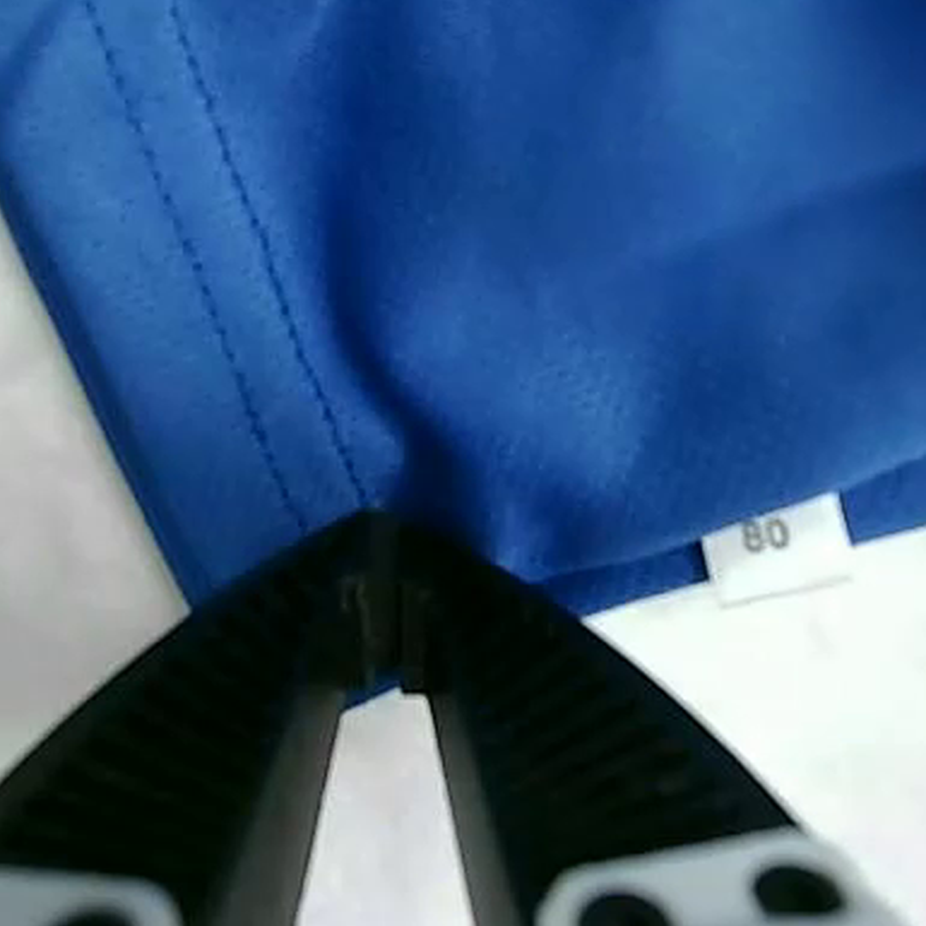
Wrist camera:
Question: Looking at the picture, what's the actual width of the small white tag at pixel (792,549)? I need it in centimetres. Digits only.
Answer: 1.5

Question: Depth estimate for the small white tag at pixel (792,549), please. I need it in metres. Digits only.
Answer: 0.115

